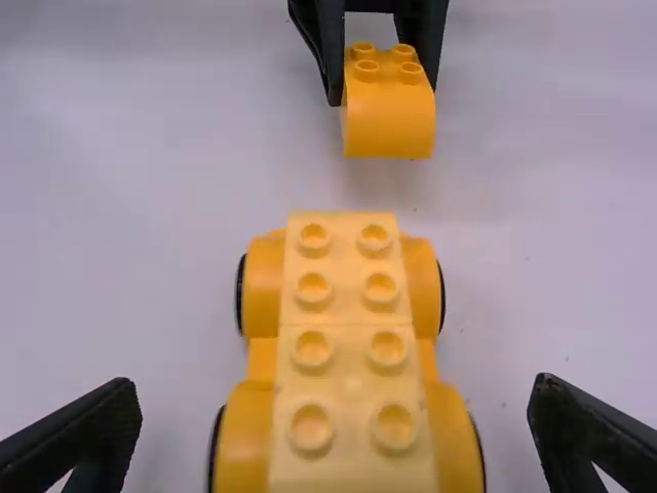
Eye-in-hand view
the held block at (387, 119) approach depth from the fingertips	7.8 centimeters.
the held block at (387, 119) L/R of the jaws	Right.
